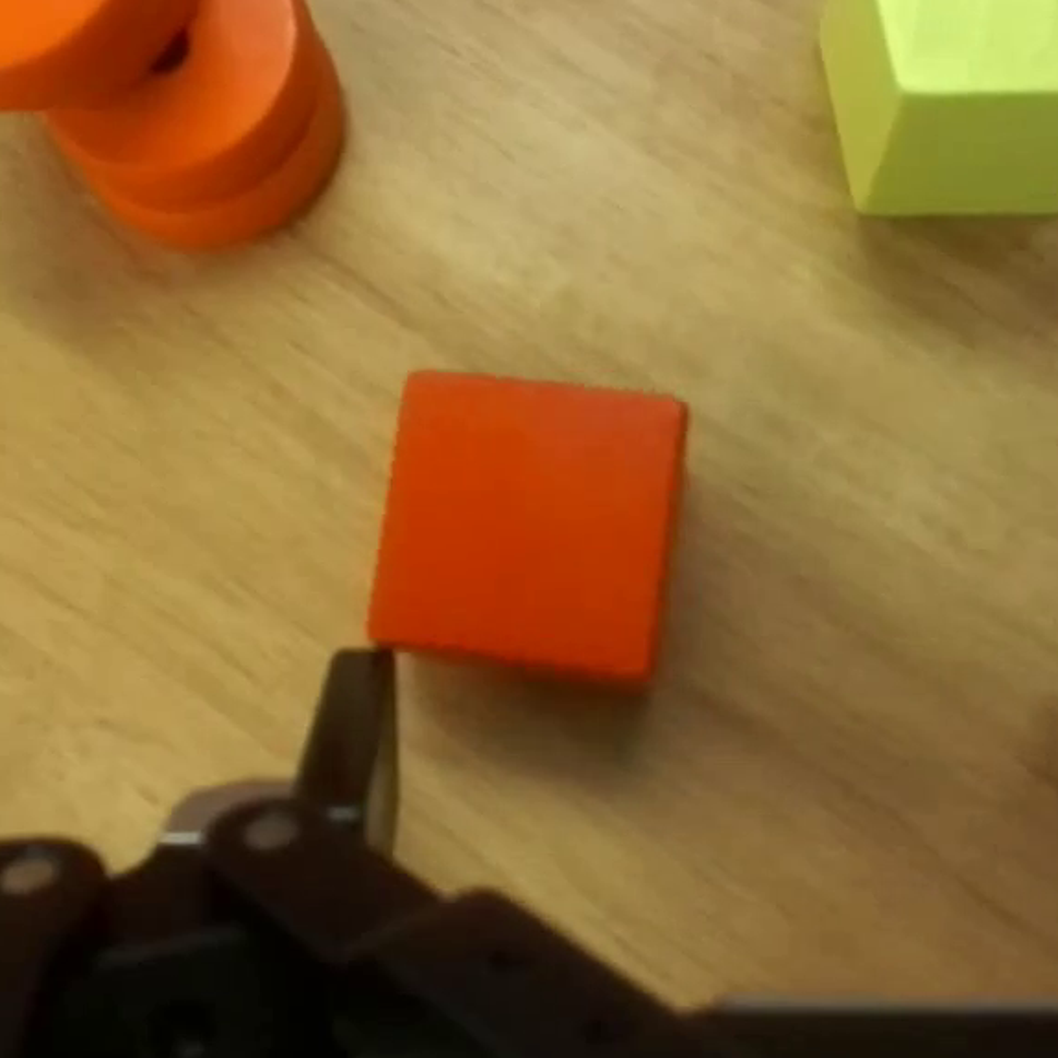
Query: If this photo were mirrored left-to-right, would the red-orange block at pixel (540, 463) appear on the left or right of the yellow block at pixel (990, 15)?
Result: Right.
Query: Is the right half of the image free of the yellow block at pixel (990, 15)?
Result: No.
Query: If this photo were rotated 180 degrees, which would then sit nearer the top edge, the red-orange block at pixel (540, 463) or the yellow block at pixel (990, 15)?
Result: The red-orange block.
